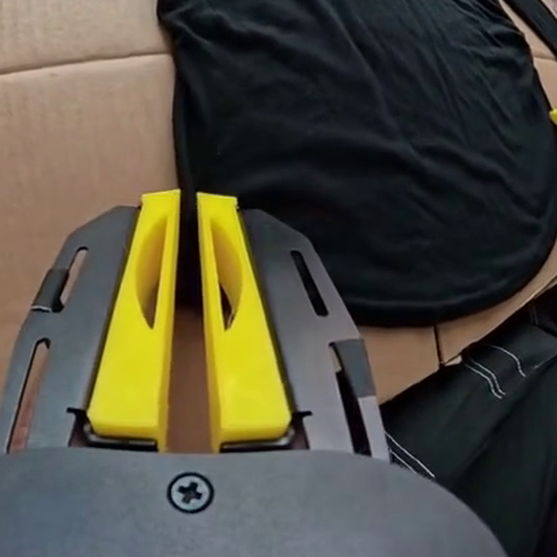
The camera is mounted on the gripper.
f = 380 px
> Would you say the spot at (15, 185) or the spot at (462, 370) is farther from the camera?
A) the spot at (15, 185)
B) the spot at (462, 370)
B) the spot at (462, 370)
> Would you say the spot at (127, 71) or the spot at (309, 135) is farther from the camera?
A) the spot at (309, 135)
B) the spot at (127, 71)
A) the spot at (309, 135)
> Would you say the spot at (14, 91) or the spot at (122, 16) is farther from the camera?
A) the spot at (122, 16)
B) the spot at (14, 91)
A) the spot at (122, 16)
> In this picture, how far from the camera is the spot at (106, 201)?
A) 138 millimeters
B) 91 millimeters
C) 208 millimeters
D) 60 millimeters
C) 208 millimeters
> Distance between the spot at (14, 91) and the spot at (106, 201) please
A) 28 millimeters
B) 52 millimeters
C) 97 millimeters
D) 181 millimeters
C) 97 millimeters
